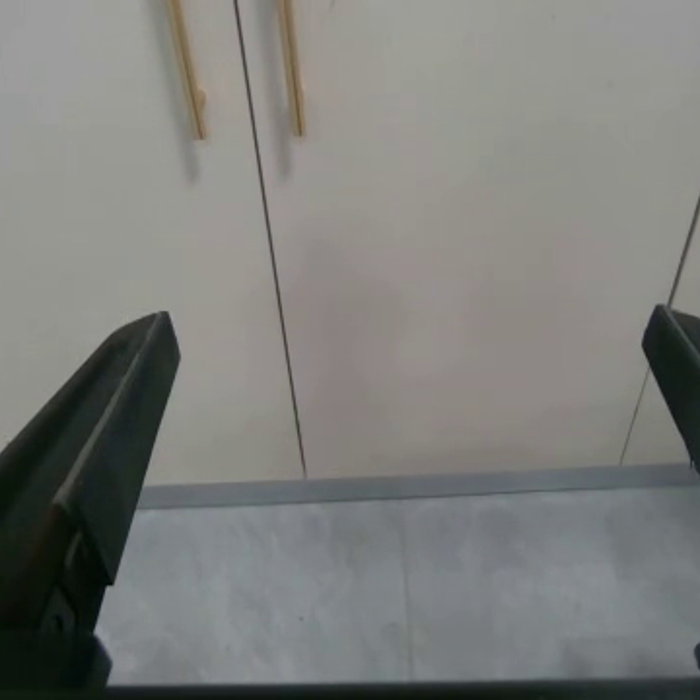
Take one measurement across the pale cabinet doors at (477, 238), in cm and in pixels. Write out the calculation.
Real size ≈ 40.2 cm
Edge pixels: (277, 238), (683, 238)
Size in pixels = 683 - 277 = 406 px
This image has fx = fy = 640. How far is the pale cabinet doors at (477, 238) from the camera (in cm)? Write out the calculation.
Depth = focal length × real size / size in pixels = 640 × 40.2 / 406 = 63.4 cm
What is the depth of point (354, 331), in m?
0.686
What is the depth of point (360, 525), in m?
0.905
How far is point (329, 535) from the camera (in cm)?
89.6
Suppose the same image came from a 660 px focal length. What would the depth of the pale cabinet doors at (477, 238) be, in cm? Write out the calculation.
Depth = focal length × real size / size in pixels = 660 × 40.2 / 406 = 65.3 cm
